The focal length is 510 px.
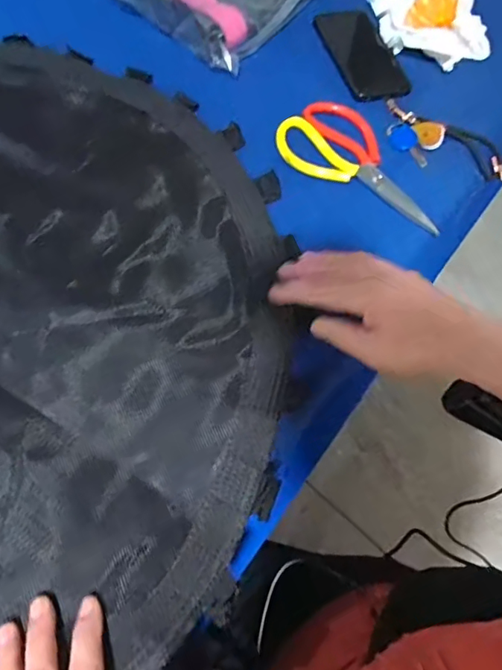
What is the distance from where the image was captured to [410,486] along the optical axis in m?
1.131

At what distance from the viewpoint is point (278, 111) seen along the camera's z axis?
59.2 centimetres

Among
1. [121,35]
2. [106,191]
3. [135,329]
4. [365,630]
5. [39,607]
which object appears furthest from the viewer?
[121,35]

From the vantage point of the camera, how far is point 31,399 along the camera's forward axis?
0.441 m

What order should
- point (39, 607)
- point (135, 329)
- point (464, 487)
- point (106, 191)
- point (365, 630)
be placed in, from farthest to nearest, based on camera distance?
point (464, 487) > point (106, 191) > point (135, 329) > point (365, 630) > point (39, 607)

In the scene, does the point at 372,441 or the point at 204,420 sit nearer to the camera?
the point at 204,420

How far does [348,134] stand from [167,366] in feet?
1.127

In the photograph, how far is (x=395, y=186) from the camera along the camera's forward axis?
1.783ft

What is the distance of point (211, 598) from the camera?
0.381 meters

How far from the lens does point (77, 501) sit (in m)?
0.410

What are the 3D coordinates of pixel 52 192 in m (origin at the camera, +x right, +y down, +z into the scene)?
(-0.210, -0.151, 0.521)

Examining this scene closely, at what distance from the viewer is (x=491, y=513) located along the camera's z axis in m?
1.157

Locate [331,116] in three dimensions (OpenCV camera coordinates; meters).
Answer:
(0.094, -0.257, 0.580)

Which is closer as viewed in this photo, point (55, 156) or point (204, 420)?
point (204, 420)

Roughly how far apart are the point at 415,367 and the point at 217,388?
163 mm

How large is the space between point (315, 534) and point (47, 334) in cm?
84.5

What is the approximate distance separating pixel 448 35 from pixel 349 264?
15.99 inches

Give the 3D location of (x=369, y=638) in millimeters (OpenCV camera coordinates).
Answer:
(89, 229, 405)

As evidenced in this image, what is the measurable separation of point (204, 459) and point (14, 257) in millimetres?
276

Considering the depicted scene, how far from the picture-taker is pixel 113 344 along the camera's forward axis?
47.2cm

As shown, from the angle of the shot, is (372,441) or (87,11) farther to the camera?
(372,441)

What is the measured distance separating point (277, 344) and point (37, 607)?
0.888ft

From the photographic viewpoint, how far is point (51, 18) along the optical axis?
2.059 feet
